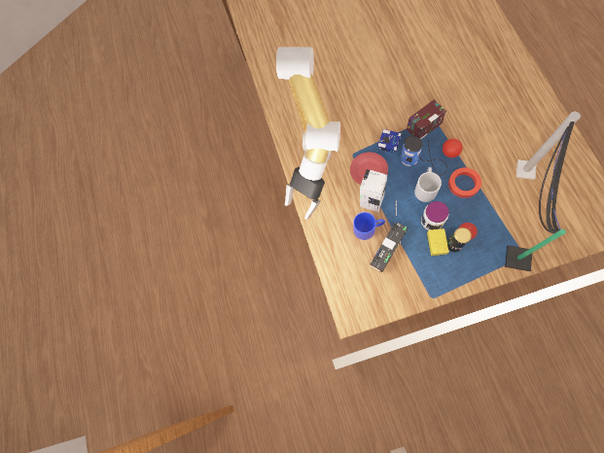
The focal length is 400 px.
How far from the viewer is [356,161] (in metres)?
1.582

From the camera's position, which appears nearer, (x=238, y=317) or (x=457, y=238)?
(x=457, y=238)

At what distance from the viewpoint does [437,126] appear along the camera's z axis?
159.0 centimetres

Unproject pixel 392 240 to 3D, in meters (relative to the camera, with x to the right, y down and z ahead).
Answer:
(0.325, 0.051, 1.442)

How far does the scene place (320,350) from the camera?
2052 millimetres

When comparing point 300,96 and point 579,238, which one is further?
point 579,238

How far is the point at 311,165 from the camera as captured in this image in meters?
1.143

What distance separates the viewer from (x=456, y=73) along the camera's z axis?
5.442ft

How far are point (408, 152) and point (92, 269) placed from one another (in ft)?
6.312

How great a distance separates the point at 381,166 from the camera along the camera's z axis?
156.5 centimetres

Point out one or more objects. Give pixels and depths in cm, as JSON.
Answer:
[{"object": "box", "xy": [389, 141], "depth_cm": 157.3}, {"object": "can", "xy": [411, 151], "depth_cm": 144.8}]

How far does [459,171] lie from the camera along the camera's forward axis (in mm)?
1502

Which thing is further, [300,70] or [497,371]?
[497,371]

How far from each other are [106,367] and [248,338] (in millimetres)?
798

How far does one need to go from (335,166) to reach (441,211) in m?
0.452

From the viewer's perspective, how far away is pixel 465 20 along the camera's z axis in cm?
173.0

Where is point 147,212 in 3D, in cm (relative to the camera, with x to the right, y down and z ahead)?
(-93.3, -8.5, 242.7)

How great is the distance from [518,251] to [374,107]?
2.559ft
